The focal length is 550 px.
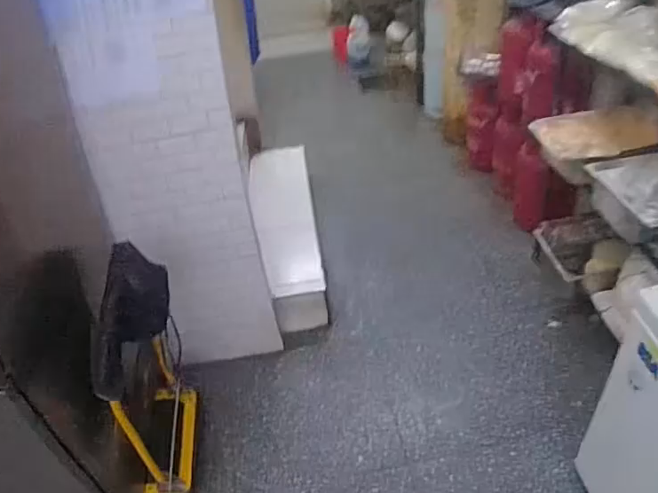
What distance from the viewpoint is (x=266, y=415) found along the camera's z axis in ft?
6.196

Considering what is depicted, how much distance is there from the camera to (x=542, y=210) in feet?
7.720

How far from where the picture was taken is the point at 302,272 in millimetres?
2303

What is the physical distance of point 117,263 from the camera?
1410mm

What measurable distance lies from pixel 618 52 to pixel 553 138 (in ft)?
1.332

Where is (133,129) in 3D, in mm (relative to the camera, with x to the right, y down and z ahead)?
(-552, -316, 1438)

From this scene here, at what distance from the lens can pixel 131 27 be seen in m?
1.315

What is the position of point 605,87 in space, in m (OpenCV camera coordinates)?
(1.139, -0.667, 2.000)

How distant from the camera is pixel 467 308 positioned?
2.249 metres

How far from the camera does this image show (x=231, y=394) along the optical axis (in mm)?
1951

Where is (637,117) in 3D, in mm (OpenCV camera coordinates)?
(1289, -543, 1997)

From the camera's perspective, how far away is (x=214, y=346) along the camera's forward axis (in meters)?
1.857

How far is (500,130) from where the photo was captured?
102.24 inches

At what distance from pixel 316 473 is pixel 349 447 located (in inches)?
5.95
